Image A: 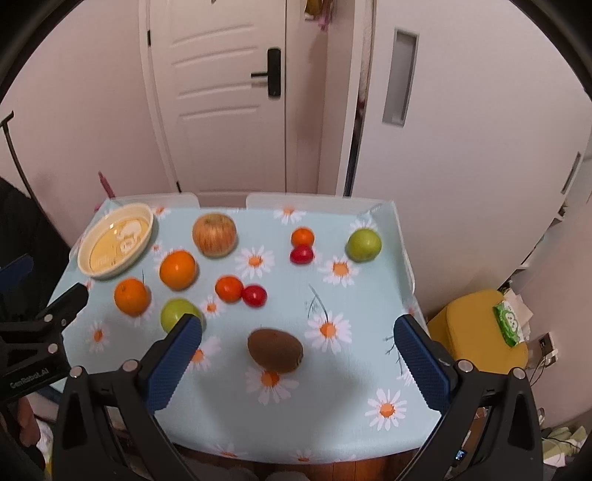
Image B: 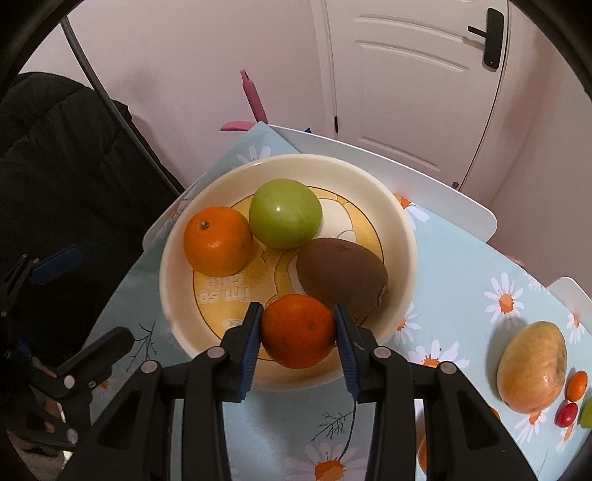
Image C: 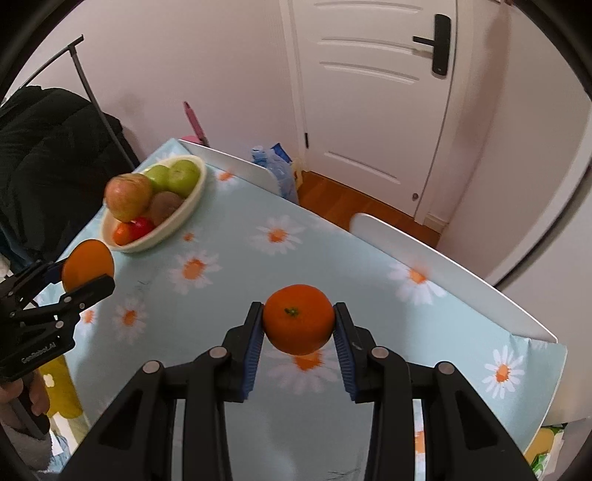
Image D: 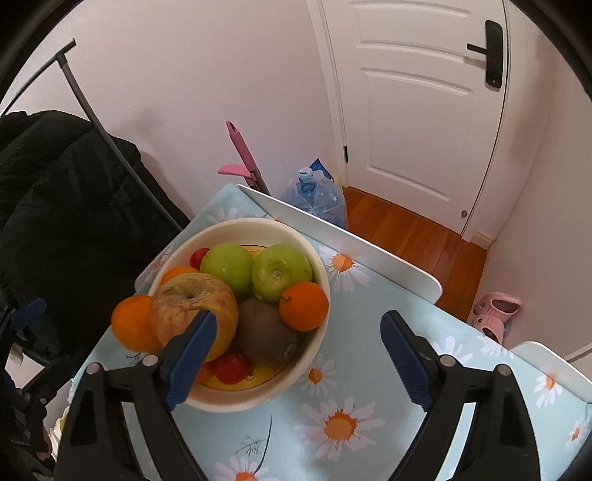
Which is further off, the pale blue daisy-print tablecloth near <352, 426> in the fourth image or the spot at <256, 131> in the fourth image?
The spot at <256, 131> in the fourth image

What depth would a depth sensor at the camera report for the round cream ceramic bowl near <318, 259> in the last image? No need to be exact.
20 cm

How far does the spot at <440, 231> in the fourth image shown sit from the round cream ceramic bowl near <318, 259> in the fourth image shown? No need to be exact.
116 cm

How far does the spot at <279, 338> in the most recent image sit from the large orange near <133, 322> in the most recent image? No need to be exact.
12 cm

